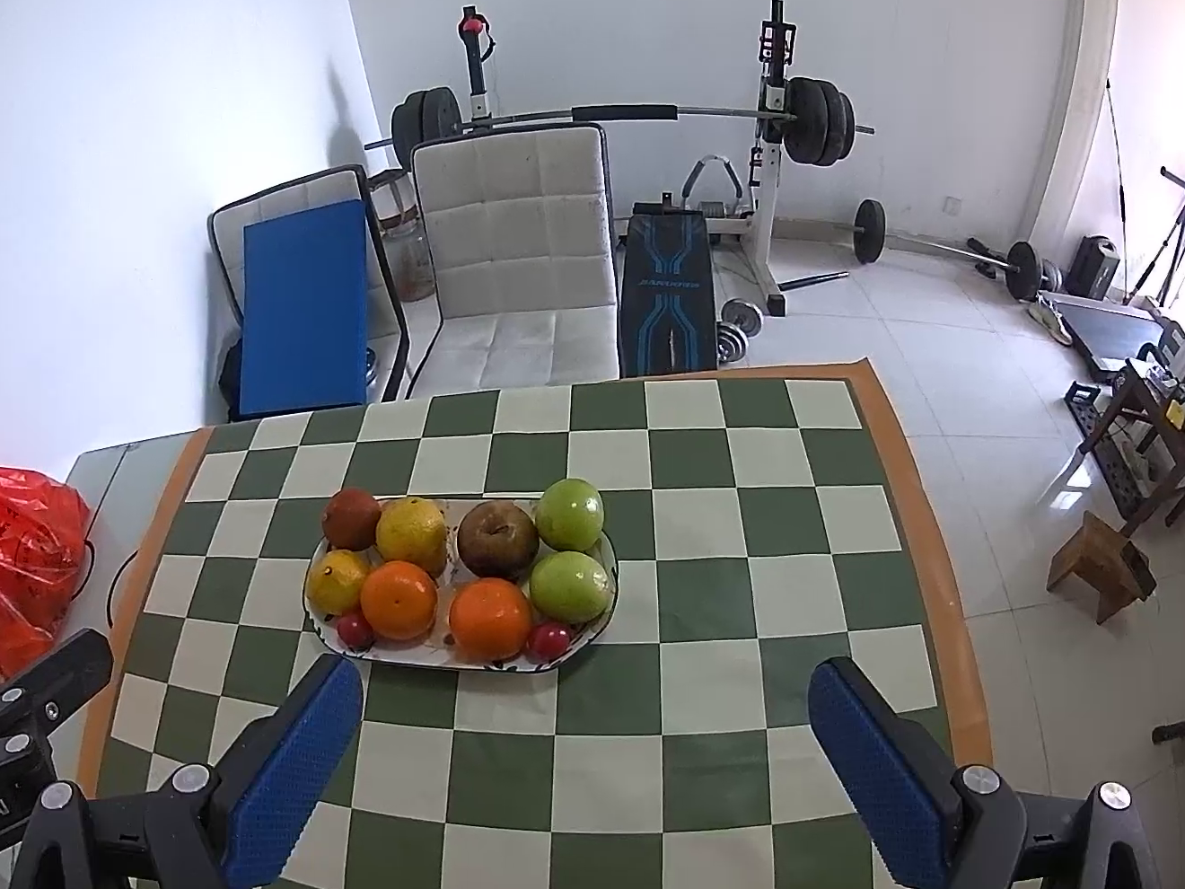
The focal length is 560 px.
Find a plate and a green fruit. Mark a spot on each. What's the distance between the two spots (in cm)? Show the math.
Plate: at (425, 653), depth ≈ 41.5 cm
Green fruit: at (569, 511), depth ≈ 41.9 cm
Offset across the image ≈ 16.0 cm
Depth offset = 41.9 - 41.5 = 0.4 cm
Straight-line distance = √(offset across the image² + depth offset²) = √(16.0² + 0.4²) = 16.0 cm
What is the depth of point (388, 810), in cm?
35.7
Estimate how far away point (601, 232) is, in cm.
103.2
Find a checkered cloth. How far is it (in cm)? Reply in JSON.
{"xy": [619, 851], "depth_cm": 33.4}
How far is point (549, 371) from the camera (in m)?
1.060
